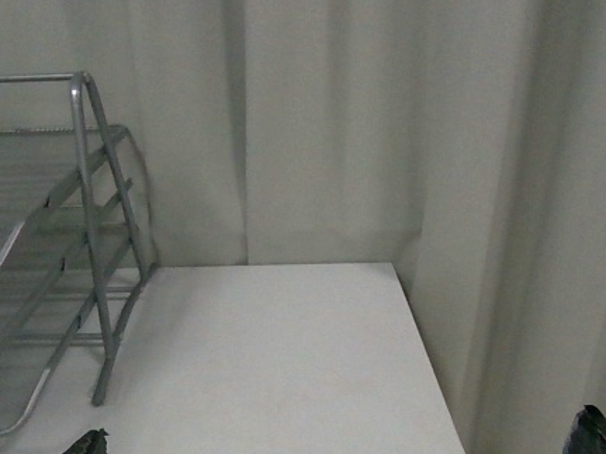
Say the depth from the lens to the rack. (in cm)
49 centimeters.

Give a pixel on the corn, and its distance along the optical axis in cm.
I can't spot any corn.

